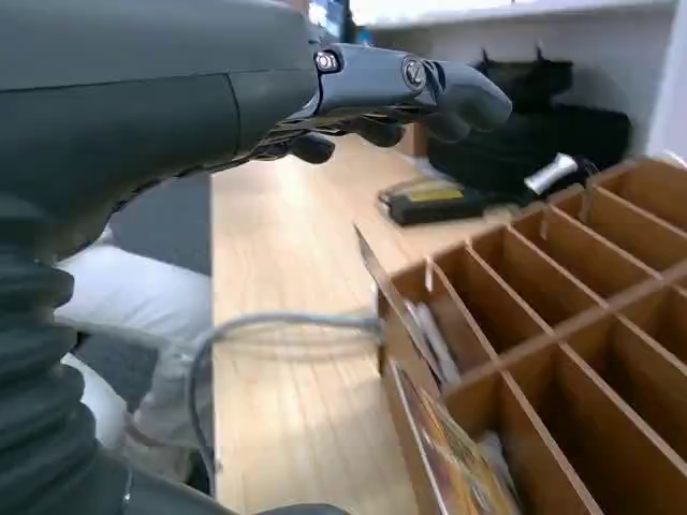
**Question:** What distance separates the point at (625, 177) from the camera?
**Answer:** 241 millimetres

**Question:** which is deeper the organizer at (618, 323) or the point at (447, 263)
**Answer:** the point at (447, 263)

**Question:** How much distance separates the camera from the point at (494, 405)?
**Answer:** 175 millimetres

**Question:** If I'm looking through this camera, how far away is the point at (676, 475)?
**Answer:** 116 millimetres

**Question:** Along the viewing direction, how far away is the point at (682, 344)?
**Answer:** 163 millimetres

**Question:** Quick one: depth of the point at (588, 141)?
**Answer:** 553 millimetres

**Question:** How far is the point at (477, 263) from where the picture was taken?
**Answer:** 241 millimetres

